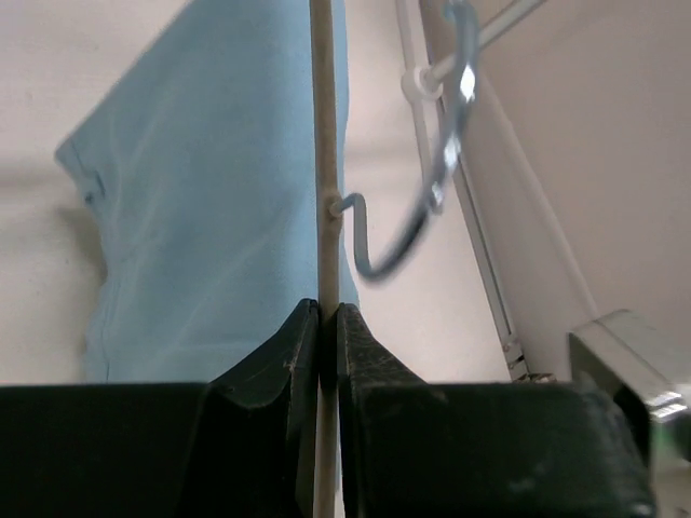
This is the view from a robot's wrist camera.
The spot at (36, 221) sits 34.5 cm from the camera.
The z-distance from the camera to the spot at (374, 255) is 53.9 cm.
The range from the camera to the spot at (439, 78) is 61.0 cm.
Between the spot at (52, 316) and the spot at (519, 256), the one closer to the camera is the spot at (52, 316).
The spot at (57, 76) sits 37.3 cm from the camera.
